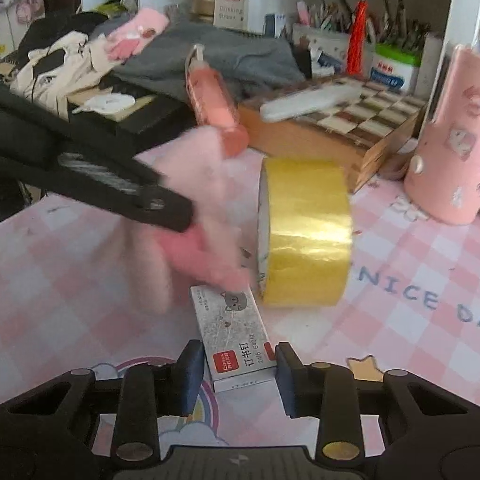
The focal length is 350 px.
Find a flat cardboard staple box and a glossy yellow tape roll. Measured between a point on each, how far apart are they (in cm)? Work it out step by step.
Flat cardboard staple box: pixel (235, 334), depth ~ 13.9 cm
Glossy yellow tape roll: pixel (305, 235), depth ~ 16.8 cm
Difference in the image plane ~ 5.4 cm
Depth difference = 16.8 - 13.9 = 2.9 cm
Total distance = sqrt(difference in the image plane**2 + depth difference**2) = sqrt(5.4**2 + 2.9**2) = 6.1 cm
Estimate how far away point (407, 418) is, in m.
0.06
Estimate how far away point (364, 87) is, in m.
0.42
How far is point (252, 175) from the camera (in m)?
0.32
